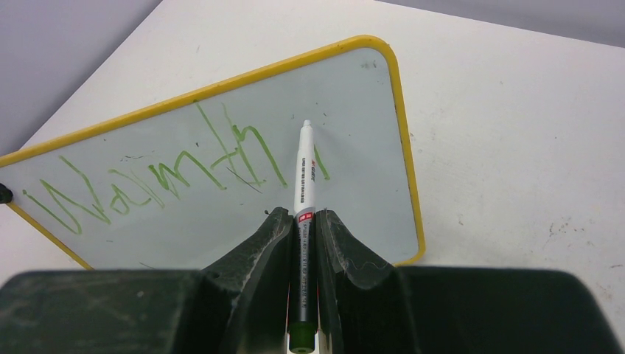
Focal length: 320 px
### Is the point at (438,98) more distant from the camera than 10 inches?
yep

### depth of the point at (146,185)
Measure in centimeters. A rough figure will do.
23 centimeters

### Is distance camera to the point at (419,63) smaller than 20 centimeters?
nope

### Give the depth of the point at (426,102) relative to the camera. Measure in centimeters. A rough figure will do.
39 centimeters

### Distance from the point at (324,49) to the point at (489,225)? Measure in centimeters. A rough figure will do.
25 centimeters

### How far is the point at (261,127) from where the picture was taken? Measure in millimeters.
204 millimeters

